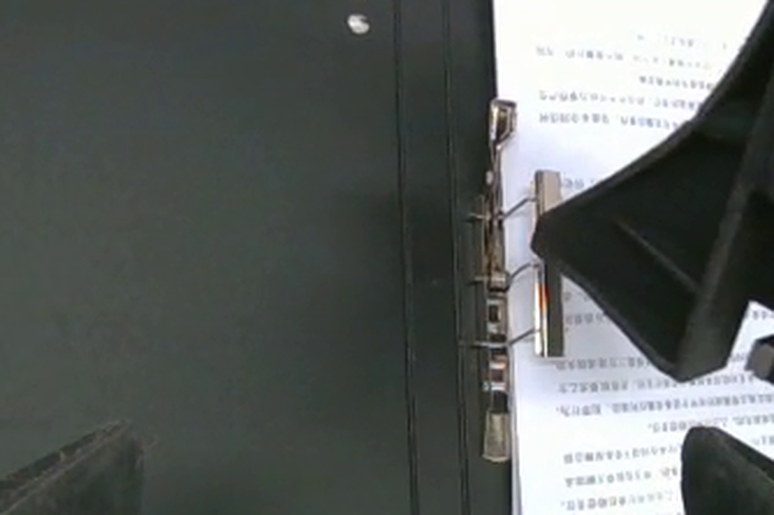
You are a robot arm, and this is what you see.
(1) Say whether the arm needs to shift left or right to align with the black folder at 66,163.
Solution: To center on the black folder at 66,163, the arm must translate left.
(2) How far does the metal spine clip at 487,214 sit from the gripper fingertips?
Solution: The metal spine clip at 487,214 sits 20.9 cm from the gripper's fingertips.
(3) How far forward, along the gripper's axis, is the black folder at 66,163 from the tips of the jaws?
Solution: Moving straight along its axis, the tool tip reaches the level of the black folder at 66,163 after 15.6 cm.
